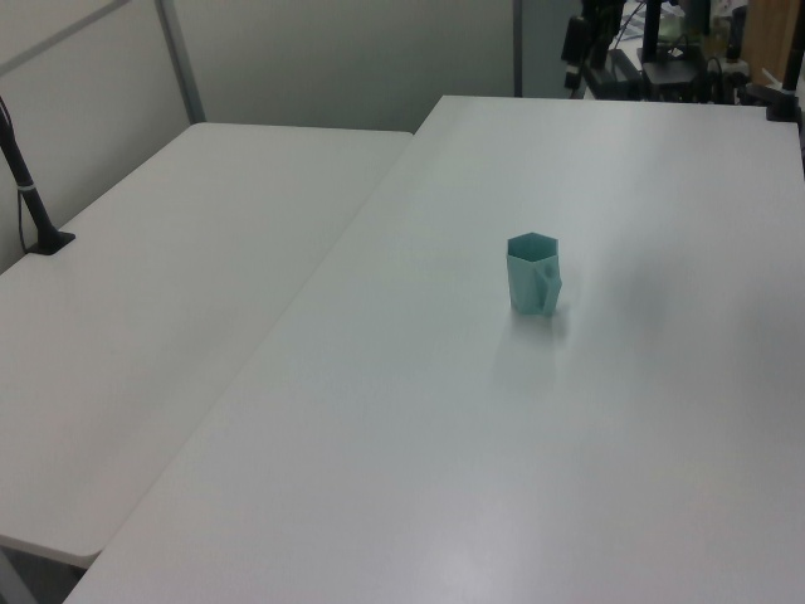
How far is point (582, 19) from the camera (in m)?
1.021
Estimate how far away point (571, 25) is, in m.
1.027
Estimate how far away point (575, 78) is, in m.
1.077
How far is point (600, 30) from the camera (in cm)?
105.4
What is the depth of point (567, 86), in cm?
109.0
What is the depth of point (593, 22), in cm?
103.8
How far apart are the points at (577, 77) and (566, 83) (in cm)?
1.8
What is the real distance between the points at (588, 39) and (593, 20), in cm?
3.5
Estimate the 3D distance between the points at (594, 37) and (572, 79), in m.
0.062
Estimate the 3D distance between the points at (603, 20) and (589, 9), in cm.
3.1
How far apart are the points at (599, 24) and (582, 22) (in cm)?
4.6
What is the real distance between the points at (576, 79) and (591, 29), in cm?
6.9
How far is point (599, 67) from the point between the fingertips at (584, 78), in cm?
4.4
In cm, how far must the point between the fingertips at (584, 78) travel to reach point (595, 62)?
4.5
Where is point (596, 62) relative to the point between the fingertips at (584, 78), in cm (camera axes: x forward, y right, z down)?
2.3, 2.4, -3.1
